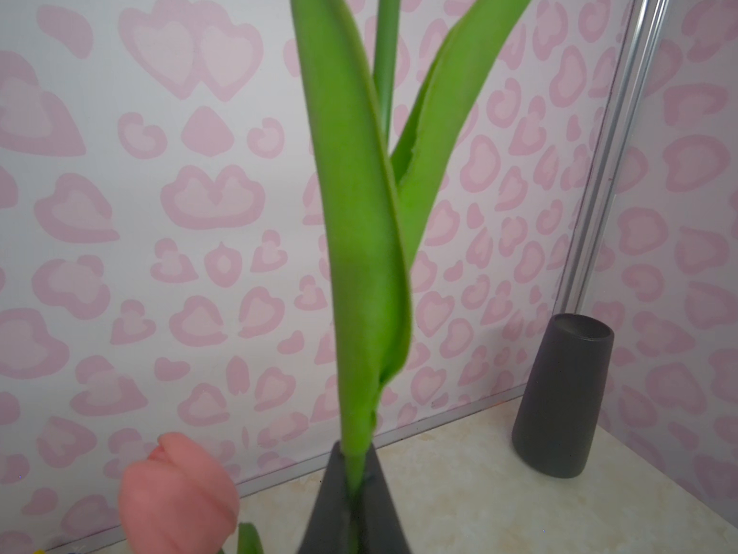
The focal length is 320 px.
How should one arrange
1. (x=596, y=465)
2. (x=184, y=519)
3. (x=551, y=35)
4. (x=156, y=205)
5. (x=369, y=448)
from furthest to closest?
(x=596, y=465)
(x=551, y=35)
(x=156, y=205)
(x=184, y=519)
(x=369, y=448)

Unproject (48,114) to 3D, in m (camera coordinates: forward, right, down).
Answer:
(0.260, -0.277, -0.131)

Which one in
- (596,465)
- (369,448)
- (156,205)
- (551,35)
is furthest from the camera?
(596,465)

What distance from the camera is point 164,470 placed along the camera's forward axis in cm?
11.9

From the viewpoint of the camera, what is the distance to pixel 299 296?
16.25 inches

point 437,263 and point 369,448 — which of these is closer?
point 369,448

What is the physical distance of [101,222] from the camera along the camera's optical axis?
11.74 inches

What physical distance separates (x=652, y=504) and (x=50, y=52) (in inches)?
32.31

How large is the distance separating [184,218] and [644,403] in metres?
0.746

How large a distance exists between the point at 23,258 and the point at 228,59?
261 millimetres

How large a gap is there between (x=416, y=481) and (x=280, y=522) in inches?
7.48

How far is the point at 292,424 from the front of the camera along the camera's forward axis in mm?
470

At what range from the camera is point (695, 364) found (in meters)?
0.506

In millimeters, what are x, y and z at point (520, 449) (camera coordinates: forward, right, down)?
(505, 230, 247)

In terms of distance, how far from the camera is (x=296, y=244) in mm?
390

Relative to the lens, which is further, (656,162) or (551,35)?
(656,162)

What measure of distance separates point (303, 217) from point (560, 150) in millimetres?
425

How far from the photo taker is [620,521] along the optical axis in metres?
0.434

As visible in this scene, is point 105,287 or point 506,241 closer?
point 105,287

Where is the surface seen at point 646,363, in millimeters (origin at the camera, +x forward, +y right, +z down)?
(559, 458, 133)

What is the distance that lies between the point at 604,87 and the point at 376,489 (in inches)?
25.92

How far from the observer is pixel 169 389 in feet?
1.231

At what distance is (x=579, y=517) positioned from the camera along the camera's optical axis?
43.5cm
